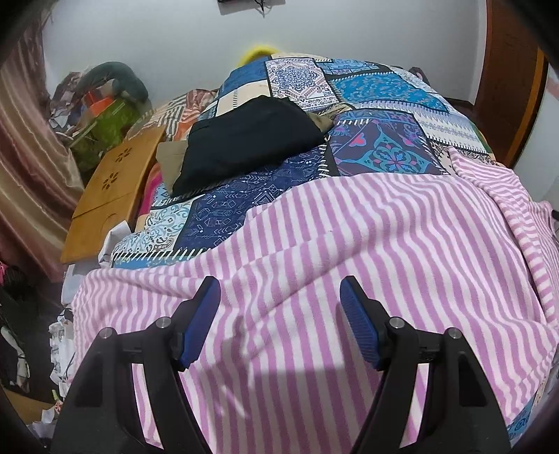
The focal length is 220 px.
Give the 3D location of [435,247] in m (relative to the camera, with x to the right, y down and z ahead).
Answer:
(0.126, 0.019, 0.140)

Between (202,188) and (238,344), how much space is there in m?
0.252

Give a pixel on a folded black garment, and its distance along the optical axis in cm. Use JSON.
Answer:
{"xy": [245, 143], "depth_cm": 32.2}

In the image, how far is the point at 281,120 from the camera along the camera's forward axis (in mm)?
333

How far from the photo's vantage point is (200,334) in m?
0.079

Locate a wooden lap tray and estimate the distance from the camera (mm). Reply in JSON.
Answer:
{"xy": [108, 189], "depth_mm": 483}

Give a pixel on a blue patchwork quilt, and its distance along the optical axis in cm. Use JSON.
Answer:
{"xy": [377, 105], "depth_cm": 32.6}

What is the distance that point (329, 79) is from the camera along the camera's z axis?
512 millimetres

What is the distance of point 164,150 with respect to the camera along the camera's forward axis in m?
0.394

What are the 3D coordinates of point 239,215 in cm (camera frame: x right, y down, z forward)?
(-4.7, -1.1, 25.2)

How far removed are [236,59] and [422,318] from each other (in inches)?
63.03

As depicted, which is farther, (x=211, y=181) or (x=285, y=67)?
(x=285, y=67)

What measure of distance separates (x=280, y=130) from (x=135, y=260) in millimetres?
287

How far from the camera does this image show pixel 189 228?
0.254 metres

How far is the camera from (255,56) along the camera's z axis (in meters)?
1.114

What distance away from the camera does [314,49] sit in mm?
1103

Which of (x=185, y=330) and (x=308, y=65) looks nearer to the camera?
(x=185, y=330)

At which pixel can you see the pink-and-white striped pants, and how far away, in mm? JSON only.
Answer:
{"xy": [367, 244], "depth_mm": 156}

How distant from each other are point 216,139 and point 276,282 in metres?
0.284

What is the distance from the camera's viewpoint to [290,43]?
3.472 ft

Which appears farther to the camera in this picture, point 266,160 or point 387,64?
point 387,64
